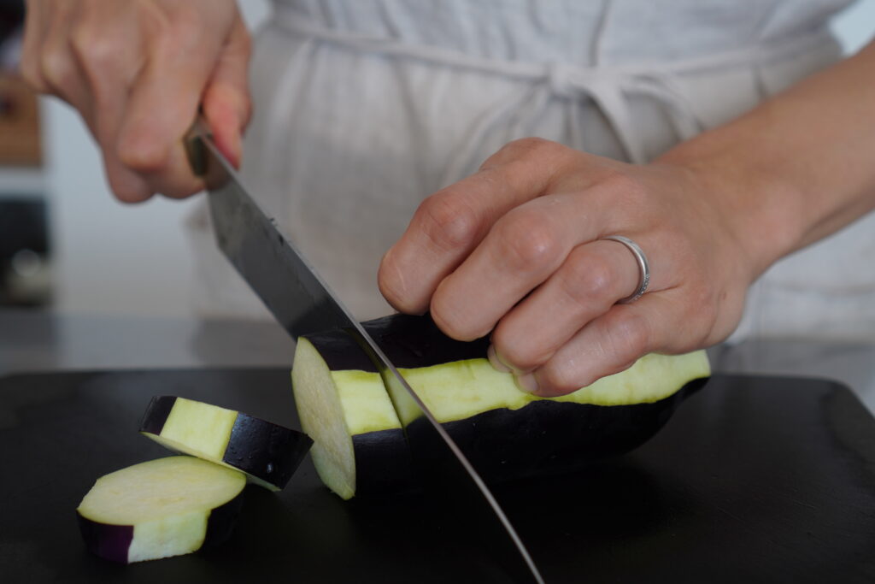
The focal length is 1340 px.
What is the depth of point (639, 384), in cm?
46.4
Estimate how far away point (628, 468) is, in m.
0.476
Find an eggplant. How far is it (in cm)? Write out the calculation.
Location: (467, 409)
Endpoints: (296, 402), (673, 409)
Size in the image = √((673 − 296)² + (409 − 402)²) = 377 px
True size ≈ 12.5 cm
Depth = focal length × true size / size in the image = 1340 × 12.5 / 377 = 44.4 cm
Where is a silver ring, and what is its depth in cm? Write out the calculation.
Location: (641, 266)
Endpoints: (627, 238), (641, 296)
Size in the image = √((641 − 627)² + (296 − 238)²) = 60 px
True size ≈ 1.9 cm
Depth = focal length × true size / size in the image = 1340 × 1.9 / 60 = 42.4 cm
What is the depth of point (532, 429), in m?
0.447
